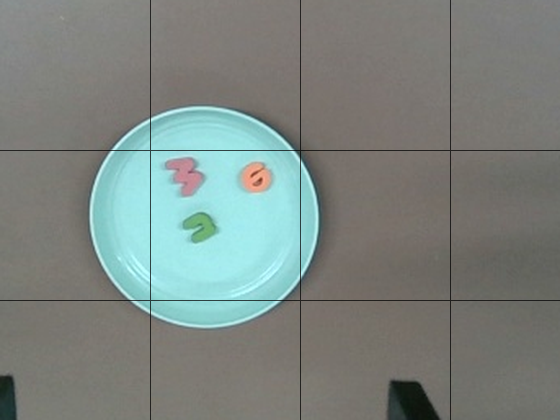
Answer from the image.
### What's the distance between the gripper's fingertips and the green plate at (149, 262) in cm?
42.1 cm.

